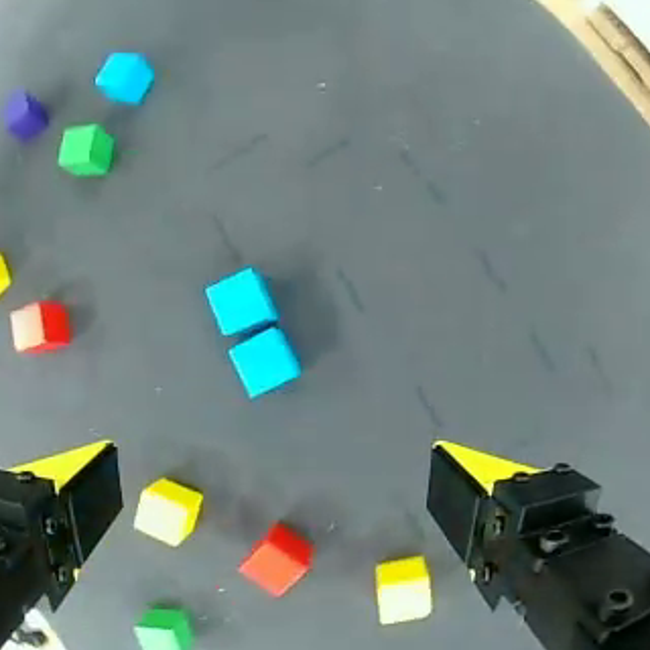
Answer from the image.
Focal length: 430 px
**Shove the yellow cube at [401, 577] toward the green cube at [84, 145]: does it go left or right in this picture?**
left

**If you stood beside the camera facing the same way as the lens, which side is the light-blue cube at [124, 78] on, right or left?**
left

**Going straight to the green cube at [84, 145] from the red cube at [279, 557], does the wrist move toward the image's left or right side?**
left

**To place a cup beside the yellow cube at [401, 577] on the side away from the light-blue cube at [124, 78], should it go left or right of the yellow cube at [401, 577] in the image?**
right

